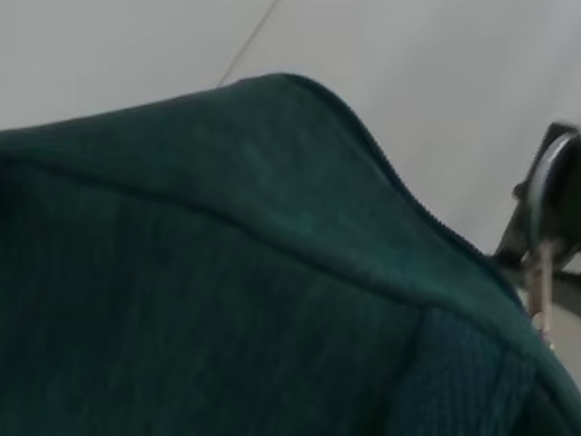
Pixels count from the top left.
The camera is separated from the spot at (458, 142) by 1.064 meters.
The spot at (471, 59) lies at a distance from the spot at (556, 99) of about 0.284 meters.
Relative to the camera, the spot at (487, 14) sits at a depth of 0.954 meters.
